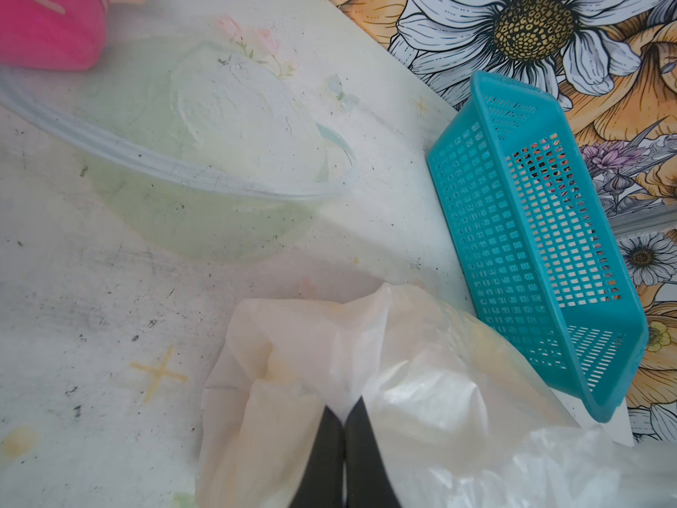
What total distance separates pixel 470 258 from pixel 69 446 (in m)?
0.38

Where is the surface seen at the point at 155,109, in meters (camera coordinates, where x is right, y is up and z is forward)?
(-0.139, 0.104, 0.220)

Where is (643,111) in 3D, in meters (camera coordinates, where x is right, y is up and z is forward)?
(0.501, 0.217, 0.444)

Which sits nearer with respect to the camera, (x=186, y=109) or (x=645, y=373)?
(x=186, y=109)

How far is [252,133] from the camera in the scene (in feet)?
0.85

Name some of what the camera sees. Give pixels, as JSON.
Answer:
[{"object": "clear shallow dish", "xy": [169, 145]}]

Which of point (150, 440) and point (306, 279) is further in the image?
point (306, 279)

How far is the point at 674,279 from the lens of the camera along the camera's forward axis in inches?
23.74

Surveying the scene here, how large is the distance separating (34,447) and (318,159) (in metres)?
0.27

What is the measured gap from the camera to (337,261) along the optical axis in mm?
276

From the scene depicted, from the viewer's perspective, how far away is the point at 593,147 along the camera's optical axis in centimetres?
52.2

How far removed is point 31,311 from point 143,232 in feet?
0.22

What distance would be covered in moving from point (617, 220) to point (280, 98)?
0.85 m

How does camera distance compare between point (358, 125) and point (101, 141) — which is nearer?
point (101, 141)

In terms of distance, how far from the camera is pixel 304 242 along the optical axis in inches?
10.27

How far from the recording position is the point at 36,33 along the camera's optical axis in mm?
152

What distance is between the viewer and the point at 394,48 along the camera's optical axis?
429 millimetres

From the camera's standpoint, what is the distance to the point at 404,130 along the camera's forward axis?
14.97 inches
